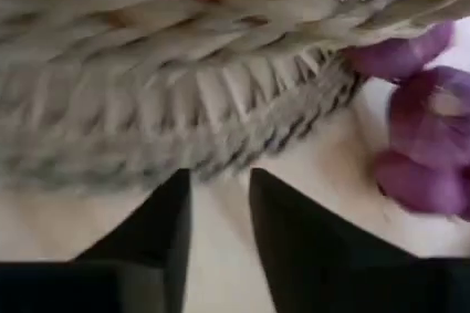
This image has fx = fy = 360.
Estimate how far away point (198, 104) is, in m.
0.189
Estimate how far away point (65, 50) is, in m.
0.162
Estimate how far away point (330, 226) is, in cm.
7.0
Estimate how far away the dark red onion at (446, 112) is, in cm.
19.6
